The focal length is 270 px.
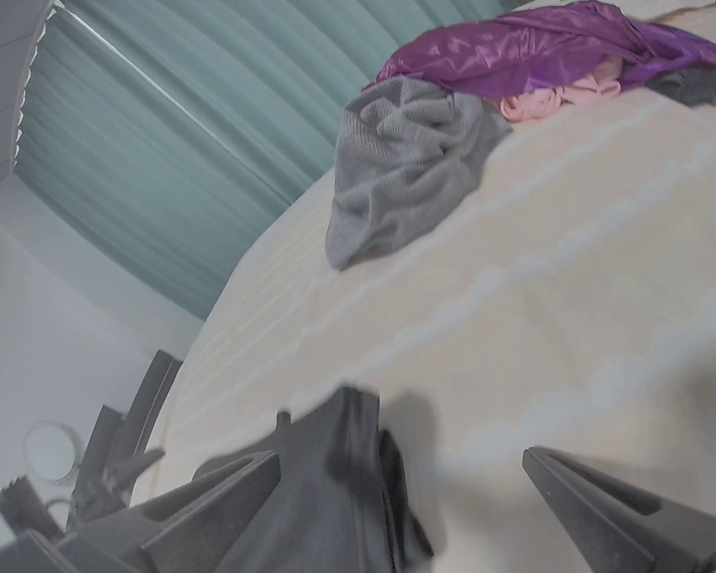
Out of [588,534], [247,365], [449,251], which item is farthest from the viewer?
[247,365]

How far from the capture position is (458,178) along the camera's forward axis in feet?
0.678

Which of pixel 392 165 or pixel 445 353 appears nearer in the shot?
pixel 445 353

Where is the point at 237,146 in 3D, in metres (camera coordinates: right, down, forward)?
(-0.679, -0.783, 1.388)

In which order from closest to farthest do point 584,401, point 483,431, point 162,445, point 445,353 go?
point 584,401 < point 483,431 < point 445,353 < point 162,445

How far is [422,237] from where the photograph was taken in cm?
22.2

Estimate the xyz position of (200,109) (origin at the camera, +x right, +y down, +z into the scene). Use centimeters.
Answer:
(-87.2, -97.3, 124.6)

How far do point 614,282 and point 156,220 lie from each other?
7.669ft

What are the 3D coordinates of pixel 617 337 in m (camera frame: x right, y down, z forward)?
(0.099, 0.017, 0.074)

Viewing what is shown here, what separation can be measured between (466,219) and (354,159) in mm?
117

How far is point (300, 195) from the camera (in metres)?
1.560

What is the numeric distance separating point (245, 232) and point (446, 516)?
191.5cm

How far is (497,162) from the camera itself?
0.218 m

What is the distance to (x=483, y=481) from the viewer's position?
79 millimetres

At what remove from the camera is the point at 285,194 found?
1.563 meters

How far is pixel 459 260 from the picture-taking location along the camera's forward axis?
0.557 ft

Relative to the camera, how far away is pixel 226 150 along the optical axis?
1403mm

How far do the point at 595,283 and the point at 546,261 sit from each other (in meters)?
0.030

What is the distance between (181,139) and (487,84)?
174.7 centimetres

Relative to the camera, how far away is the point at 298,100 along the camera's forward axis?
122.2 cm

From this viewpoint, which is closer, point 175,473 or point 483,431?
point 483,431

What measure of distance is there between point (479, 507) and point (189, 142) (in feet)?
6.231
